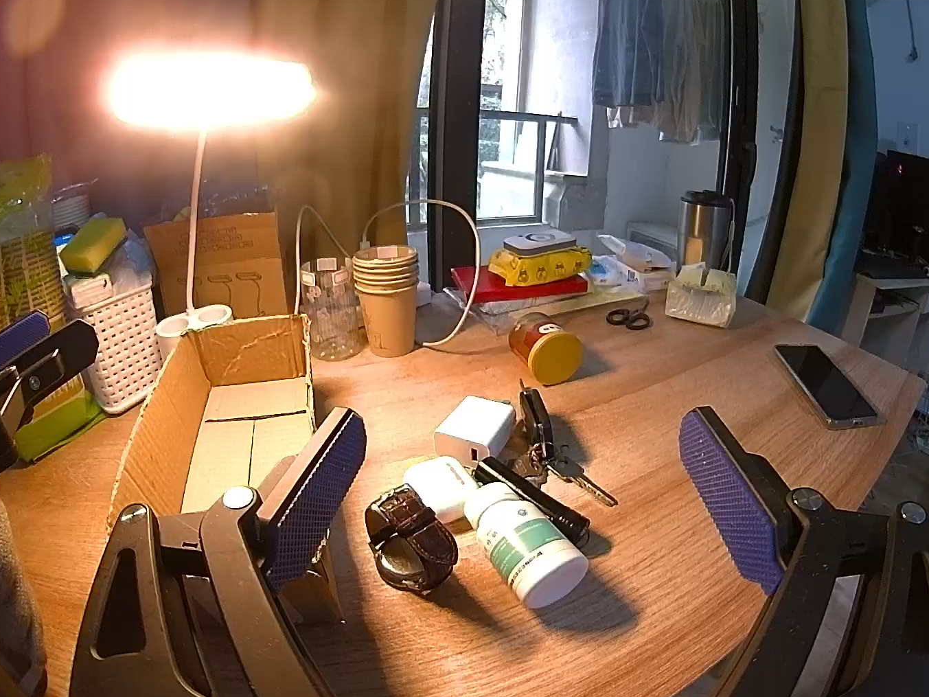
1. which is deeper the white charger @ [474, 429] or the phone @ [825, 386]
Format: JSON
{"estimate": "phone"}
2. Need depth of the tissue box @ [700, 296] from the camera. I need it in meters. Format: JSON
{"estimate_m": 0.535}
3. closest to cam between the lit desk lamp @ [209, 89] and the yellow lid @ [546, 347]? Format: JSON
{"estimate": "lit desk lamp"}
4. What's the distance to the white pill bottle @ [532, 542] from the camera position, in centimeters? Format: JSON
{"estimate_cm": 19.0}
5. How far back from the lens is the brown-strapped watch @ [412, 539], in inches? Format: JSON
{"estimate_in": 6.8}
